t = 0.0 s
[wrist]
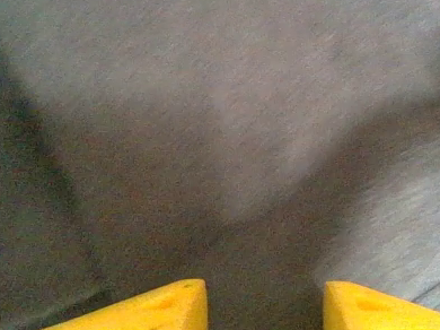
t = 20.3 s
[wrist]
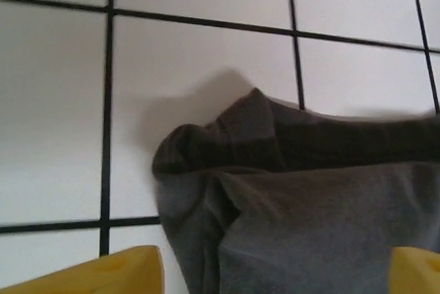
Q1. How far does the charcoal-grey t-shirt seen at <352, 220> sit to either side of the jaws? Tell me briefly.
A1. About 3 cm to the right.

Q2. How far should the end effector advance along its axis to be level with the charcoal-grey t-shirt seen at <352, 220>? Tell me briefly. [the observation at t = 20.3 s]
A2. 6 cm in the pointing direction.

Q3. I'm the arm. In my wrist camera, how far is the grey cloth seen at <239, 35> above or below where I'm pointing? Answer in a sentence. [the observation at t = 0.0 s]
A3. It's 4 cm up.

